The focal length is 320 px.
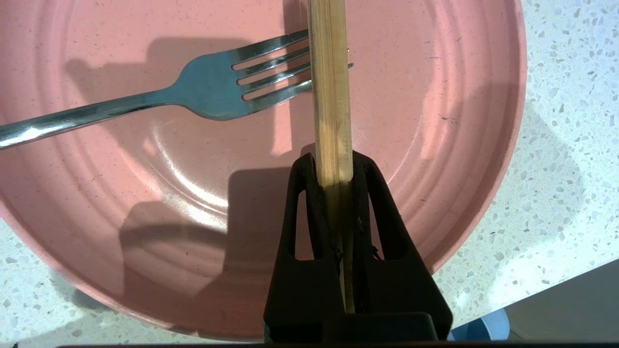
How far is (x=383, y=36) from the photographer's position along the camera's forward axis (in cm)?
14.1

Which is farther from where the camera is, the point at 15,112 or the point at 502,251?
the point at 502,251

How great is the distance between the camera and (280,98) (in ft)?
0.445

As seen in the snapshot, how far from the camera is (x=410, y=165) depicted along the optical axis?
14.5 centimetres

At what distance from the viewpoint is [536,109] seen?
0.158 metres

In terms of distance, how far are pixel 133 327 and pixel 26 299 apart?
0.152 feet

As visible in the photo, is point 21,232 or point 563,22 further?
point 563,22

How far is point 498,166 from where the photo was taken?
12.7 centimetres

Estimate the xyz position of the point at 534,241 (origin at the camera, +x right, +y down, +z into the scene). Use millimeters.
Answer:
(119, 32, 162)

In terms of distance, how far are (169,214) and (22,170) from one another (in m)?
0.051

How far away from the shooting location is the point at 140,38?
0.419 ft

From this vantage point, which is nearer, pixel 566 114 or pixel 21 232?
pixel 21 232

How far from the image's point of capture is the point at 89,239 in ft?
0.383

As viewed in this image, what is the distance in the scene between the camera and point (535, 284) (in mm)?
163

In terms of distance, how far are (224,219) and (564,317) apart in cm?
57.8

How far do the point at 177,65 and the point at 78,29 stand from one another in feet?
0.127

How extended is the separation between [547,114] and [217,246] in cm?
17.6

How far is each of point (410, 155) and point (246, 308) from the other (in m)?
0.098

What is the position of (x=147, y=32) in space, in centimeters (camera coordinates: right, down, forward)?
(-6.6, -6.1, 12.8)

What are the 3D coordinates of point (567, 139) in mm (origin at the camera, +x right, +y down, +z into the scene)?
(136, -21, 161)

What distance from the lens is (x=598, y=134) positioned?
6.40 inches
